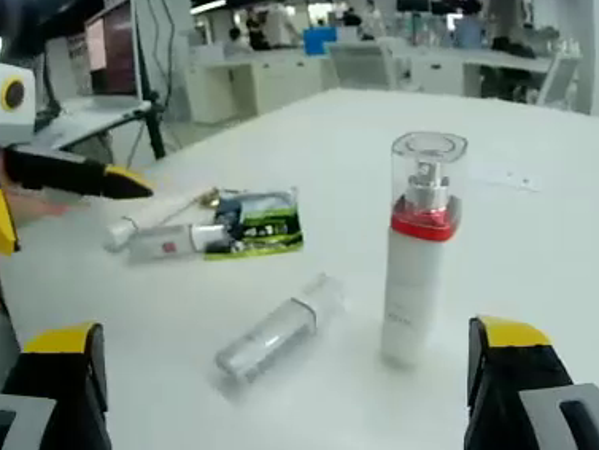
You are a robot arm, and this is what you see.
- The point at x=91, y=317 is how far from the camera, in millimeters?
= 303
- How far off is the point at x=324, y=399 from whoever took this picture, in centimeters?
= 22.1
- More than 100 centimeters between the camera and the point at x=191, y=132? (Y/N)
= Y
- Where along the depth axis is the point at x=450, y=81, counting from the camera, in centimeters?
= 200.3
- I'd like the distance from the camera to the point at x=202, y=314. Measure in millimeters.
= 308
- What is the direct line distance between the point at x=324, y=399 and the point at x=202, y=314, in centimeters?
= 14.6
